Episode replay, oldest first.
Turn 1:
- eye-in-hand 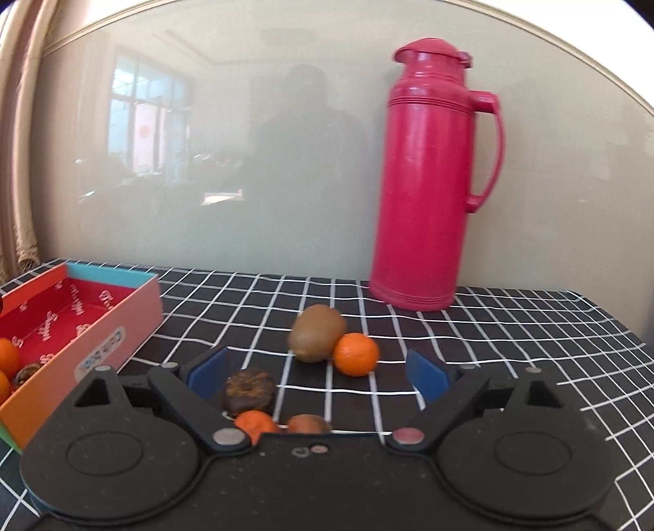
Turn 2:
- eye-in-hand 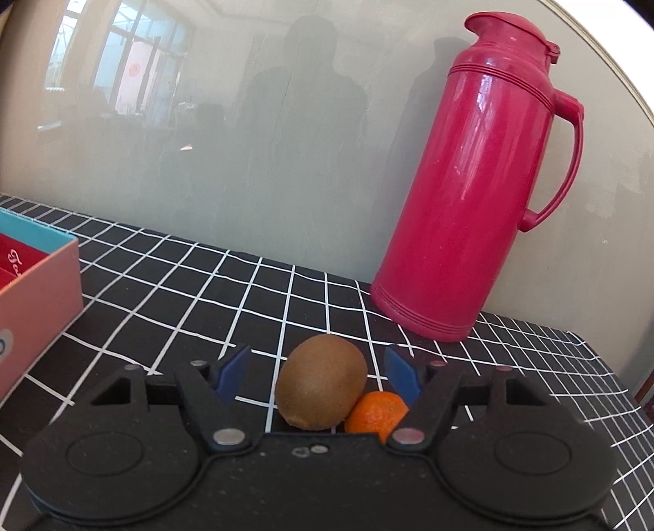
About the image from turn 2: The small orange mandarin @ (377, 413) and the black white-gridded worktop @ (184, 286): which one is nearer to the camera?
the small orange mandarin
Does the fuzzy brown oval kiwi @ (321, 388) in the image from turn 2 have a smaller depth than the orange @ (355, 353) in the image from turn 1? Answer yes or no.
yes
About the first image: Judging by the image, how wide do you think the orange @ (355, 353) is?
0.040m
